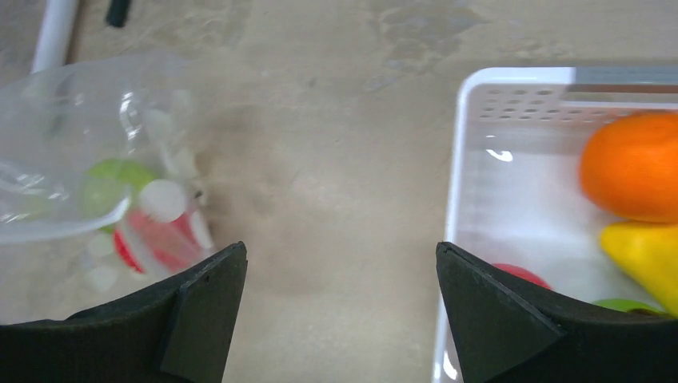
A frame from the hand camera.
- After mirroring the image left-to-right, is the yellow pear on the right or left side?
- Left.
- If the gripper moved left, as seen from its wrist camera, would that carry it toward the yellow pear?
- No.
